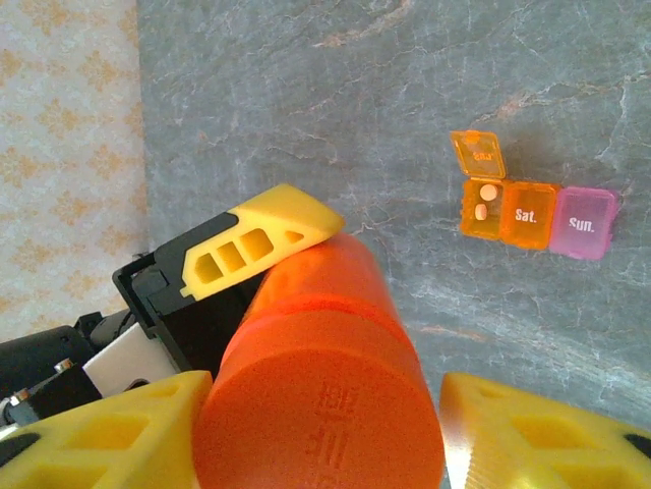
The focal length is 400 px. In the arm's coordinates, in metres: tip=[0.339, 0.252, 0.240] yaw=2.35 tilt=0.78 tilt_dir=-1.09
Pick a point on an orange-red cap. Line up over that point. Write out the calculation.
Orange-red cap: pixel (320, 424)
Going straight down, the gripper lands at: (331, 390)
Gap right in the picture: about 0.012 m, after correcting for the viewing angle (in raw pixels, the point is left of the landing spot)
Gap up in the picture: about 0.006 m, after correcting for the viewing angle (in raw pixels, the point is below the landing spot)
Picture right, in the arm's axes = (cos(yaw), sin(yaw)) = (cos(2.35), sin(2.35)) = (-0.703, 0.711)
Picture up, in the arm's axes = (-sin(yaw), cos(yaw)) = (-0.711, -0.703)
Move = gap right * picture right + gap up * picture up = 0.012 * (-0.703, 0.711) + 0.006 * (-0.711, -0.703) = (-0.013, 0.004) m
Goal = tip + move = (0.339, 0.252) + (-0.013, 0.004) = (0.326, 0.256) m
Length of the move = sqrt((-0.013)^2 + 0.004^2) = 0.014 m
Lined up already (within 0.02 m)? 0.014 < 0.02, so yes
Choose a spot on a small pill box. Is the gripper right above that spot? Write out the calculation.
Small pill box: pixel (534, 209)
Going straight down, the gripper lands at: (331, 390)
Gap right in the picture: about -0.016 m, after correcting for the viewing angle (in raw pixels, the point is right of the landing spot)
Gap up in the picture: about 0.016 m
Picture right, in the arm's axes = (cos(yaw), sin(yaw)) = (cos(2.35), sin(2.35)) = (-0.703, 0.711)
Picture up, in the arm's axes = (-sin(yaw), cos(yaw)) = (-0.711, -0.703)
Move = gap right * picture right + gap up * picture up = -0.016 * (-0.703, 0.711) + 0.016 * (-0.711, -0.703) = (0.000, -0.023) m
Goal = tip + move = (0.339, 0.252) + (0.000, -0.023) = (0.339, 0.229) m
Length of the move = sqrt(0.000^2 + (-0.023)^2) = 0.023 m
Lined up (within 0.02 m)? 0.023 >= 0.02, so no
